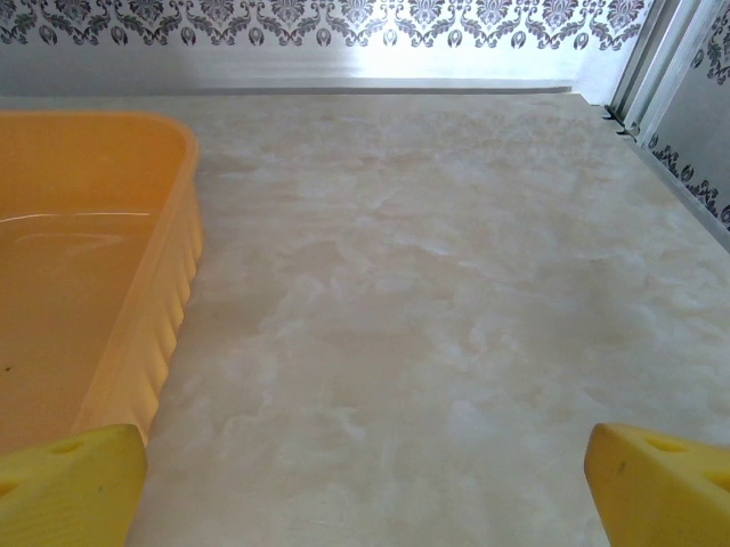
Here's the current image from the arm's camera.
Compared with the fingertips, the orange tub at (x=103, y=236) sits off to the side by 6 in left.
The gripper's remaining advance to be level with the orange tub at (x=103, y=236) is 7 in.
